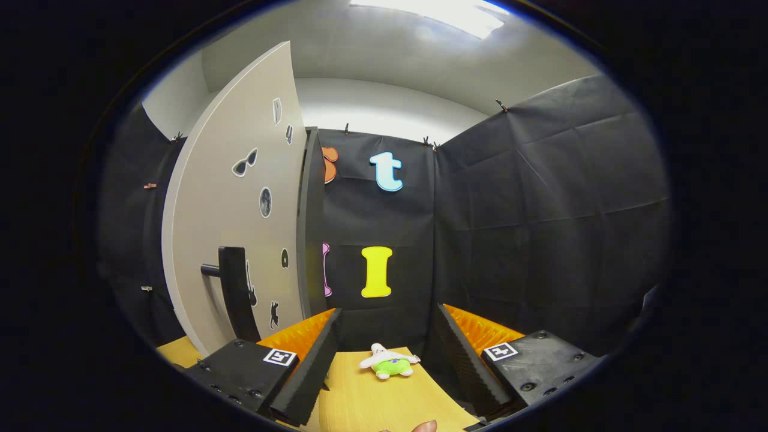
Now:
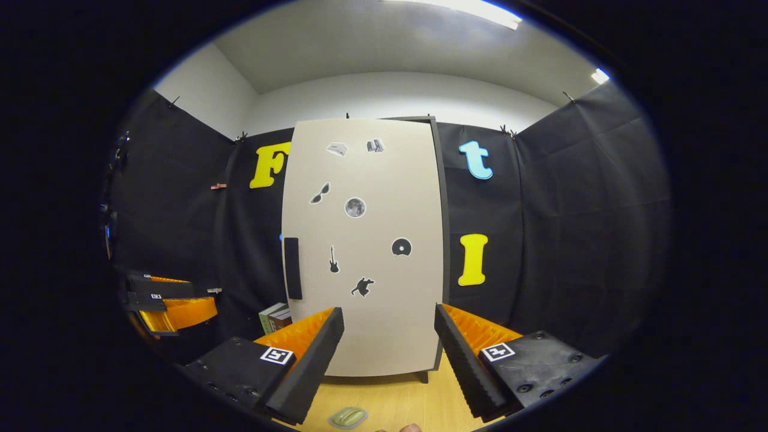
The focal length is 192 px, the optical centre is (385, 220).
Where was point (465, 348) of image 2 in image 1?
on the gripper
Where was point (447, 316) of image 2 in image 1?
on the gripper
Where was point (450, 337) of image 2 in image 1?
on the gripper
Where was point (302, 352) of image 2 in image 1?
on the gripper
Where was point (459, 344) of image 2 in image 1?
on the gripper
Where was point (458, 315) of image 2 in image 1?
on the gripper
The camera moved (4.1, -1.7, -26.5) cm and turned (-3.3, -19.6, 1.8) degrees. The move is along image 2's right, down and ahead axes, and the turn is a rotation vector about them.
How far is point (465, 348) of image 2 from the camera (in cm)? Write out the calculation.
Same point in image 1: it moves with the camera, so can't triangulate
Depth by eye ≈ 7.4 cm
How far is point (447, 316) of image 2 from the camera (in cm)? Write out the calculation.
Same point in image 1: it moves with the camera, so can't triangulate
Depth by eye ≈ 11.7 cm
